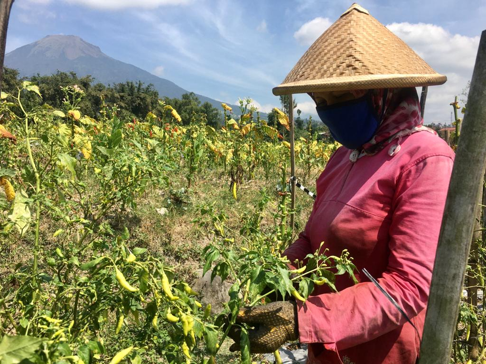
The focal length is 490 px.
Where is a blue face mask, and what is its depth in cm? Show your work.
Pixel: (350, 121)
Opposite edges: (317, 114), (378, 126)
Span in pixels = sqrt((378 - 317)**2 + (126 - 114)**2) = 62 px
Actual span ~ 14.9 cm
Depth = focal length * actual span / span in pixels = 490 * 14.9 / 62 = 117.8 cm
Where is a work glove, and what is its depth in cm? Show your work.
Pixel: (266, 326)
Opposite edges: (231, 338), (296, 316)
Span in pixels = sqrt((296 - 231)**2 + (338 - 316)**2) = 69 px
Actual span ~ 14.2 cm
Depth = focal length * actual span / span in pixels = 490 * 14.2 / 69 = 100.8 cm
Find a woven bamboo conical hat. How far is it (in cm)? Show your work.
Pixel: (358, 59)
Opposite edges: (273, 88), (443, 76)
Span in pixels = sqrt((443 - 273)**2 + (88 - 76)**2) = 170 px
Actual span ~ 39.2 cm
Depth = focal length * actual span / span in pixels = 490 * 39.2 / 170 = 113.0 cm
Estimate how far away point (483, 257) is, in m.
1.69
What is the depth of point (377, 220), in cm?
110.6
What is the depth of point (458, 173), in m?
0.80
